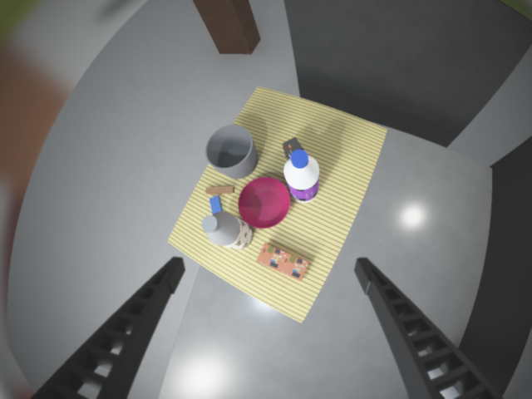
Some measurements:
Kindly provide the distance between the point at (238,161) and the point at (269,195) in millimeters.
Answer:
127
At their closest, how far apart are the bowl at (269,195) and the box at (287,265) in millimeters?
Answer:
30
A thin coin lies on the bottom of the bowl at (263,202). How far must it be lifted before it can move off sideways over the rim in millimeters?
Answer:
32
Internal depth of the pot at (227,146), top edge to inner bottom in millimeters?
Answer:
84
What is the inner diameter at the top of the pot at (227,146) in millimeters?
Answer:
110
